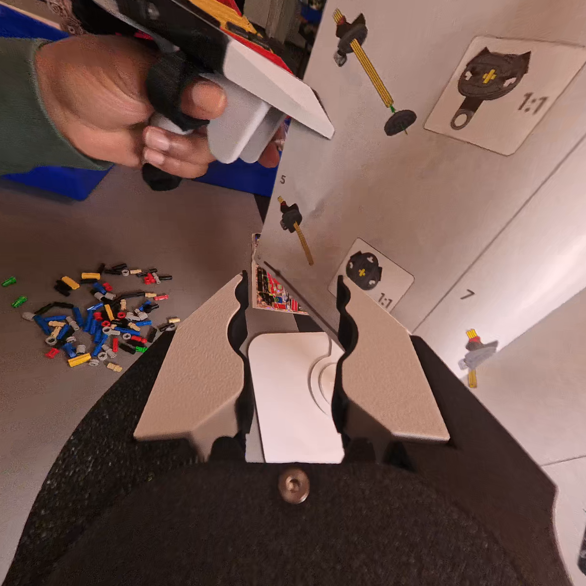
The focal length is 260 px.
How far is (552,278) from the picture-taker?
11.1 cm

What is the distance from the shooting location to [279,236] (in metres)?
0.200

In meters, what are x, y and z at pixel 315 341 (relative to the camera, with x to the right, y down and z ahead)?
(0.032, 0.071, 0.375)

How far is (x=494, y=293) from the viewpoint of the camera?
11.9 cm

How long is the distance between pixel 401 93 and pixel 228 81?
0.094 metres

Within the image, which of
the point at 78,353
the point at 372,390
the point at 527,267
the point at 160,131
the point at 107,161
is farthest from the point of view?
the point at 78,353

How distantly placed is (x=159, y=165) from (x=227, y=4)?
155.2cm

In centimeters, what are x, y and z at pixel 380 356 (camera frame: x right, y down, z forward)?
(2.7, 2.0, 8.2)

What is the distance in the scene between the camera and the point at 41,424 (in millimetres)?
216

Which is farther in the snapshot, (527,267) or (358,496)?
(527,267)

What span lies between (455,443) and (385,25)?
17.2 cm

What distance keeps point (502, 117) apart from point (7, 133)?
0.911ft

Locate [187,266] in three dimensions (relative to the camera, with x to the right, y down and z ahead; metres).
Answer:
(-0.149, -0.036, 0.375)

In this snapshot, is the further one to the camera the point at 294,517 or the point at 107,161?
the point at 107,161

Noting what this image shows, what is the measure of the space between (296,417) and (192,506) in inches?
10.74

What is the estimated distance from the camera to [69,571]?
0.039m

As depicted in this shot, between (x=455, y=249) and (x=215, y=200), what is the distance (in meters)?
0.459

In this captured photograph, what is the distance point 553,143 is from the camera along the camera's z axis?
97 millimetres

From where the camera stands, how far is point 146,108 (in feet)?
0.577

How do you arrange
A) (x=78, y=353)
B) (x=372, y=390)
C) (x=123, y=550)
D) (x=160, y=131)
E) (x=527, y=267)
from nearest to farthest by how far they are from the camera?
(x=123, y=550) < (x=372, y=390) < (x=527, y=267) < (x=160, y=131) < (x=78, y=353)

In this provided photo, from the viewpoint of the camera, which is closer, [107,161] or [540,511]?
[540,511]

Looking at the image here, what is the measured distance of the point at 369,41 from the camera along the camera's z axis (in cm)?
13.1

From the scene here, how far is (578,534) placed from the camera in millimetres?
118
